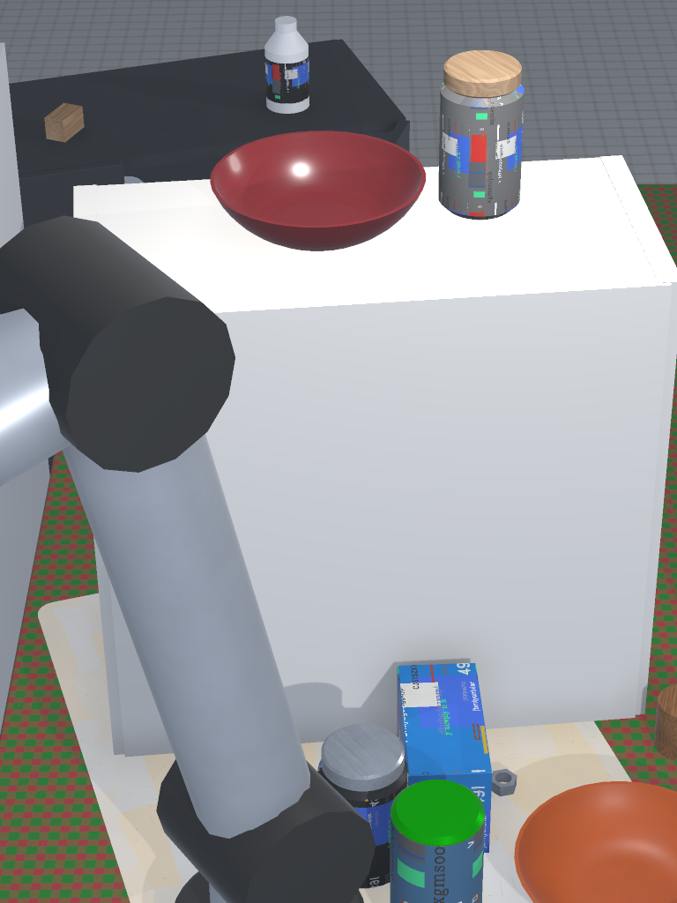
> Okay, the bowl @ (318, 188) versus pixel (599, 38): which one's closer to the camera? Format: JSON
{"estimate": "bowl @ (318, 188)"}
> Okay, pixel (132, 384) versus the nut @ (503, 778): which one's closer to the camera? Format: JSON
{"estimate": "pixel (132, 384)"}
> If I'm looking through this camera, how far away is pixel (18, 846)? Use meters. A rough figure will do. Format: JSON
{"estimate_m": 1.6}
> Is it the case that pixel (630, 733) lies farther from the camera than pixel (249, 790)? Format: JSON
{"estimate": true}
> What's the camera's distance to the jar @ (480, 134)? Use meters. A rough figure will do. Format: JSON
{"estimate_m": 1.6}
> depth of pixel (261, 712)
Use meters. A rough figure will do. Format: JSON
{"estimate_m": 1.4}
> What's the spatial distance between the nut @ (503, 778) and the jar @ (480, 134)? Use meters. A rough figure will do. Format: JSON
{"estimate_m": 0.5}
